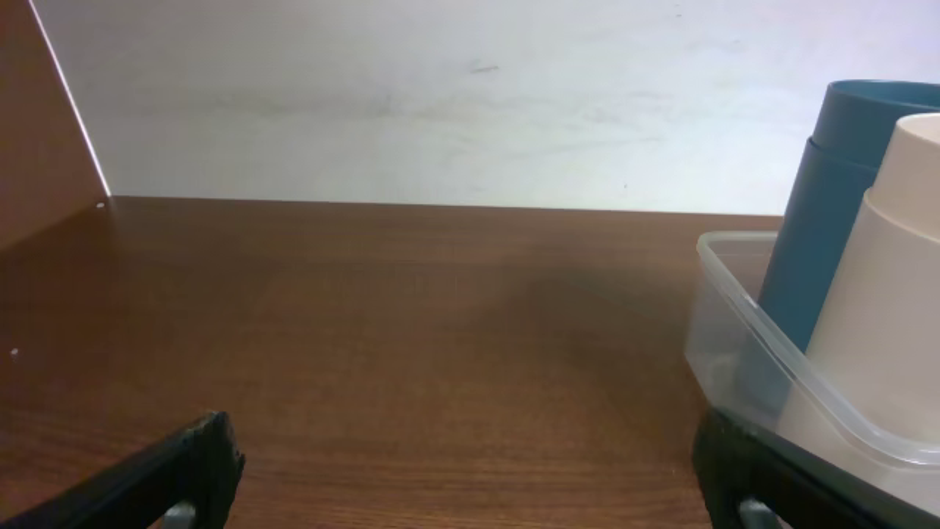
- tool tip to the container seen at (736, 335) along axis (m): 0.172
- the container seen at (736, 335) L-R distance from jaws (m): right: 0.163
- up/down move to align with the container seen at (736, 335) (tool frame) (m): down: 0.094
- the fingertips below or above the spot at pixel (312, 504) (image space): above
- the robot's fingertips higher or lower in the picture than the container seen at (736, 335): lower
